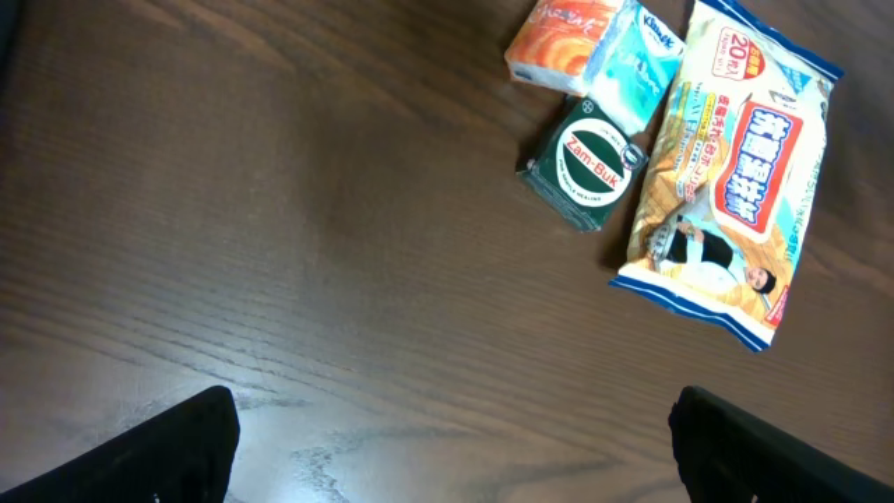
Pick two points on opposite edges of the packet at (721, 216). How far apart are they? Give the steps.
True size ≈ 21.7 cm
Edge pixels: (692, 315), (776, 33)
Apparent size = sqrt((776 - 692)^2 + (315 - 33)^2) = 294 px
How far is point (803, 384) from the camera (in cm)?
37.1
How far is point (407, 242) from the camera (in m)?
0.28
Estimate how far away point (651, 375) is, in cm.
32.9
